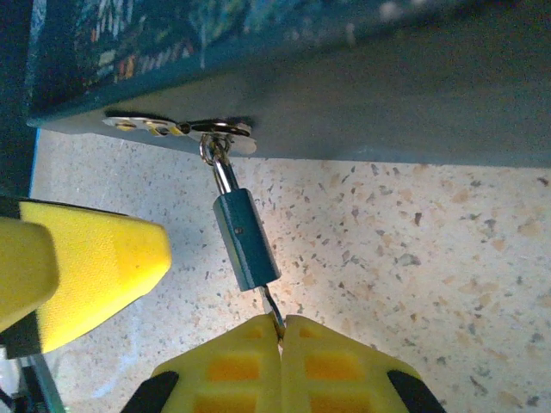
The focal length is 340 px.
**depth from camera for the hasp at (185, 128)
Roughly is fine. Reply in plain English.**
It's about 8cm away.

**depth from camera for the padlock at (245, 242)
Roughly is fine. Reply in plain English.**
It's about 8cm away.

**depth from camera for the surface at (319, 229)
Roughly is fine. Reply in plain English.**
It's about 12cm away.

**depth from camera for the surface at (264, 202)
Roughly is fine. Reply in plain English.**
It's about 14cm away.

